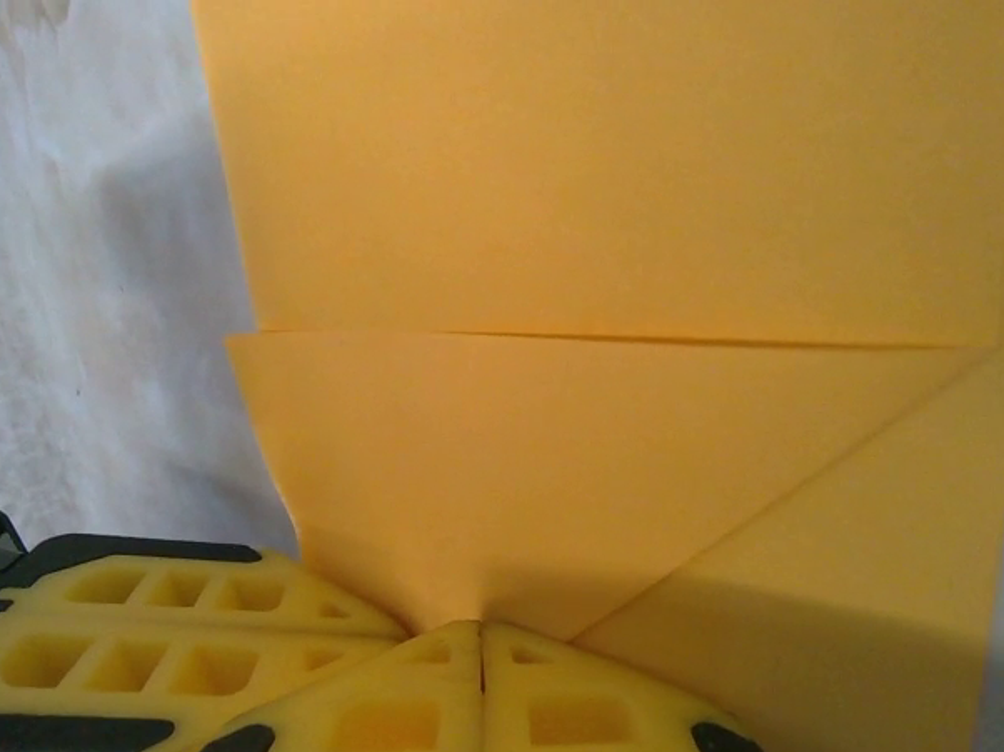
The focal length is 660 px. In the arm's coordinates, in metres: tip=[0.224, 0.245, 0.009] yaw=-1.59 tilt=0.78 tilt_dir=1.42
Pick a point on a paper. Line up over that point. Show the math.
Paper: pixel (511, 479)
Spot straight below the gripper: (482, 653)
Offset right in the picture ≈ 0.005 m
Offset up in the picture ≈ 0.030 m
Picture right, in the arm's axes = (cos(yaw), sin(yaw)) = (cos(-1.59), sin(-1.59)) = (-0.019, -1.000)
Picture up, in the arm's axes = (-sin(yaw), cos(yaw)) = (1.000, -0.019)
Move = offset right × picture right + offset up × picture up = 0.005 × (-0.019, -1.000) + 0.030 × (1.000, -0.019) = (0.030, -0.006) m
New position = tip + move = (0.224, 0.245) + (0.030, -0.006) = (0.254, 0.239) m
Distance to move = √(0.030² + (-0.006)²) = 0.031 m
Lined up to begin with (within 0.02 m)? 0.031 ≥ 0.02, so no
